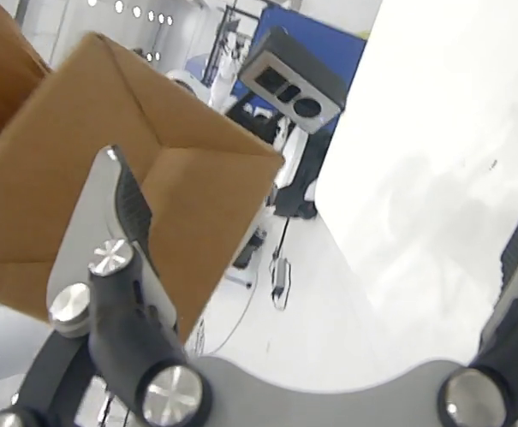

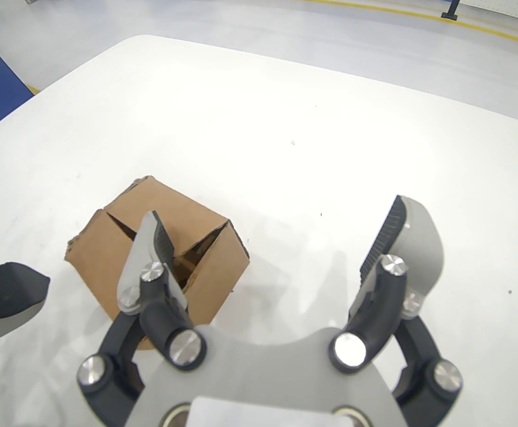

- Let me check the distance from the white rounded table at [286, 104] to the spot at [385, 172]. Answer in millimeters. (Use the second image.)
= 169
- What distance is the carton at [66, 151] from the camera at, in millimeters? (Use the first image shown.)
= 144
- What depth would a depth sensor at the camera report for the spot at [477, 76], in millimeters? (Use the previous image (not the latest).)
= 379
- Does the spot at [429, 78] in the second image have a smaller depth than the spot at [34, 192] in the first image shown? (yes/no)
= No
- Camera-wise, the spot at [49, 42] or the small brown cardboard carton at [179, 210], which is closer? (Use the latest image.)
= small brown cardboard carton at [179, 210]
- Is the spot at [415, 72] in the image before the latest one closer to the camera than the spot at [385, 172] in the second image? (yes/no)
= No
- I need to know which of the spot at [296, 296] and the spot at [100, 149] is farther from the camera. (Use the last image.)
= spot at [100, 149]
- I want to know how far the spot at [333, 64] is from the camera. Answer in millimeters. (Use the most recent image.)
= 1501
